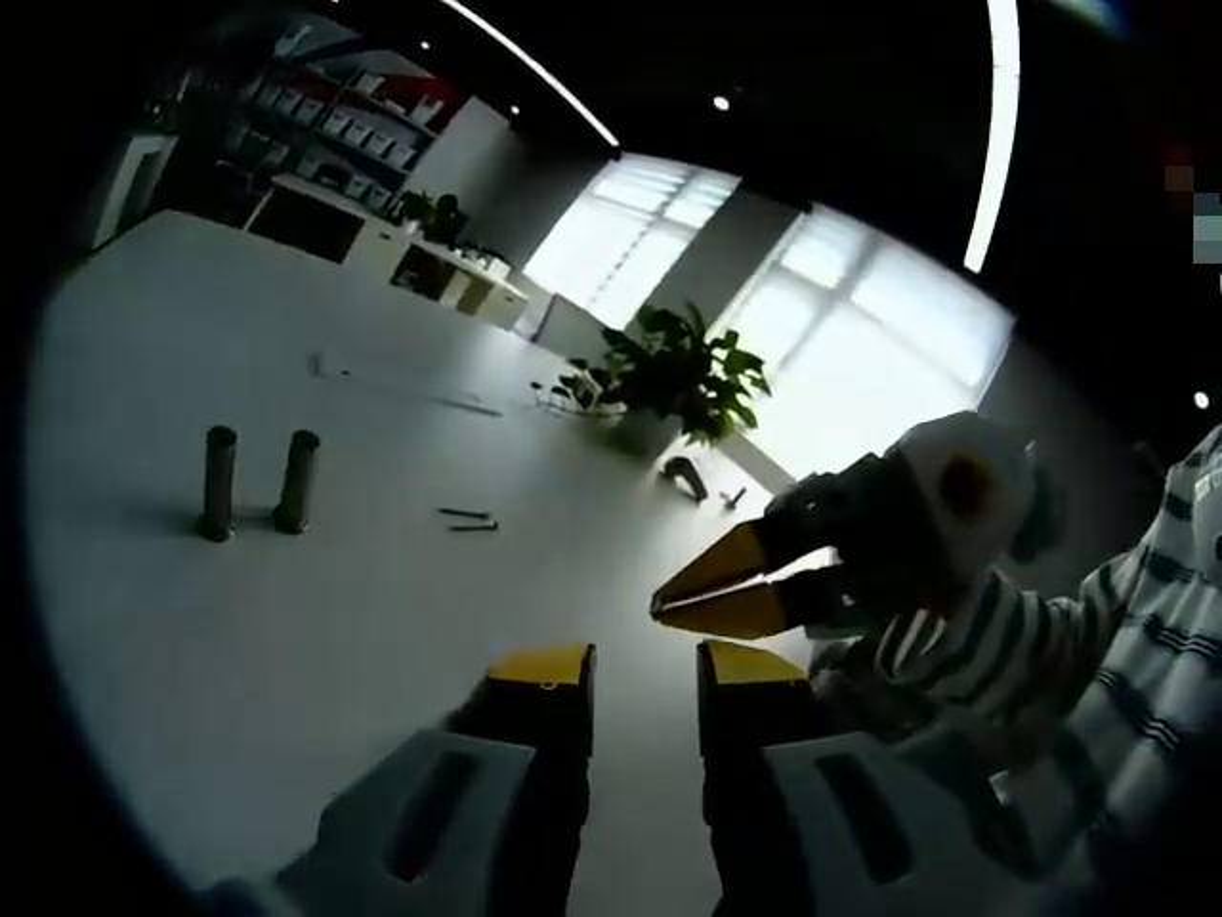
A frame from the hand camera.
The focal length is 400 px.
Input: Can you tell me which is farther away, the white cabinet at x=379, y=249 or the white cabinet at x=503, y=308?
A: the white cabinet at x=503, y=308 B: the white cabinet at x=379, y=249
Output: A: the white cabinet at x=503, y=308
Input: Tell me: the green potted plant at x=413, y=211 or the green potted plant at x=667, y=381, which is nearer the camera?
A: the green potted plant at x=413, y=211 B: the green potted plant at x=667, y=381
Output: B: the green potted plant at x=667, y=381
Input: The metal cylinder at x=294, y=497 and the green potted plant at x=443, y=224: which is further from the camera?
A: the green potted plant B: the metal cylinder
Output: A: the green potted plant
